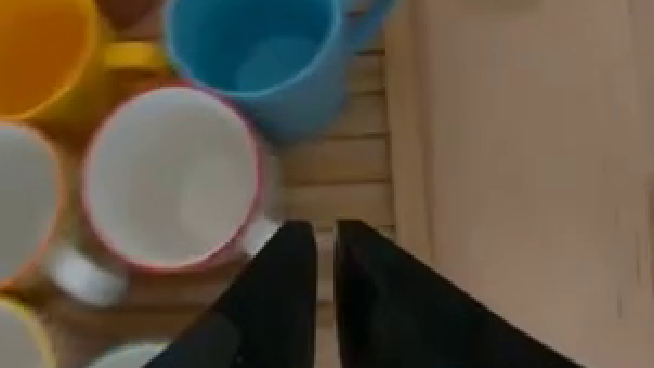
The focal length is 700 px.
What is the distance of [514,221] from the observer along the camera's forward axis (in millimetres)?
390

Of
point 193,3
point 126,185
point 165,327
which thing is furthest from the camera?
point 165,327

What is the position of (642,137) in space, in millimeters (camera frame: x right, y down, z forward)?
(169, -26, 391)

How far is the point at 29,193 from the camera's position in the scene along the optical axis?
329 millimetres

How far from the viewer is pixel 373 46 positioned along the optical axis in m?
0.418

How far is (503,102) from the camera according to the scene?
0.408 m

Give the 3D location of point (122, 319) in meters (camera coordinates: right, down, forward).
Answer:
(-0.118, 0.078, 0.401)

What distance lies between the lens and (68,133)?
368mm

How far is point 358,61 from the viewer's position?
42.1 cm

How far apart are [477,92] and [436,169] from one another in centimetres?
5.3

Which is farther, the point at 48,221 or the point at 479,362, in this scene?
the point at 48,221

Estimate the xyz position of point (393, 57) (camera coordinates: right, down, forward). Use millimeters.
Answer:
(37, -74, 406)

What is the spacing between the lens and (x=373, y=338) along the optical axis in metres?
0.084

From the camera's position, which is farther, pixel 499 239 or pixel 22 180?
pixel 499 239

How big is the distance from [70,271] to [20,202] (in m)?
0.047

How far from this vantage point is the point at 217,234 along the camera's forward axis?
0.306 m

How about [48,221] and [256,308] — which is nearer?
[256,308]

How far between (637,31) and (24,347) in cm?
36.5

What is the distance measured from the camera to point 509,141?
40.2 cm

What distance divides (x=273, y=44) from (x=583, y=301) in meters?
0.222

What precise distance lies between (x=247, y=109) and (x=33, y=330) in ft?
0.464

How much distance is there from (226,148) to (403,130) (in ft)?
0.380

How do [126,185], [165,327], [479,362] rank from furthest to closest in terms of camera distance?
[165,327]
[126,185]
[479,362]
